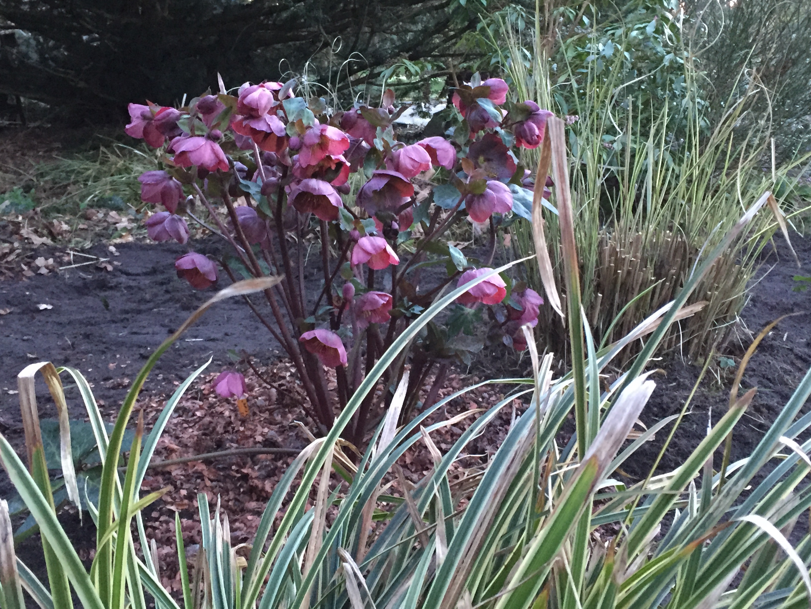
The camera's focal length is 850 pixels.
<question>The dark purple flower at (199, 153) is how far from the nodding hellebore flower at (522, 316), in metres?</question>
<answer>0.429 m</answer>
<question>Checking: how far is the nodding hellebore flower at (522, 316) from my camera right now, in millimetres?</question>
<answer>1021 mm</answer>
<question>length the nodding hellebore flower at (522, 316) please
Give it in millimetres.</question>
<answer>73 mm</answer>
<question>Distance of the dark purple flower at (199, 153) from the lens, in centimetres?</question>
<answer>81.4 cm</answer>
